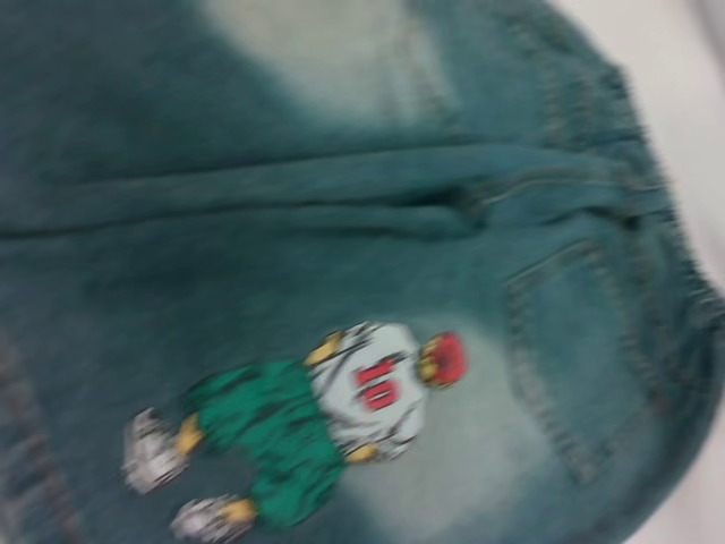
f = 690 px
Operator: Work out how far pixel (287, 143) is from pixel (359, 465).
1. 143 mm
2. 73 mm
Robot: 1
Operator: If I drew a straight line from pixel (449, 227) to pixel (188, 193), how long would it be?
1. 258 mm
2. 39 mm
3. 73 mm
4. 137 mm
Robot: 4
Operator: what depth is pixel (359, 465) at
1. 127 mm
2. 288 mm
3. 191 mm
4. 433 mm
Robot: 2
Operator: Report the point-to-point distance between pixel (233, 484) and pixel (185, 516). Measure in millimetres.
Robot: 21 mm
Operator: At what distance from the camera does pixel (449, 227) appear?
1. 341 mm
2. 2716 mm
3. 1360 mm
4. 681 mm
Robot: 1
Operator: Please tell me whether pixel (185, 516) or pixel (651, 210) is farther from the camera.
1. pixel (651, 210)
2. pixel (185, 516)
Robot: 1
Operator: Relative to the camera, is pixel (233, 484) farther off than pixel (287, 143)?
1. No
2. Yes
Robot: 1
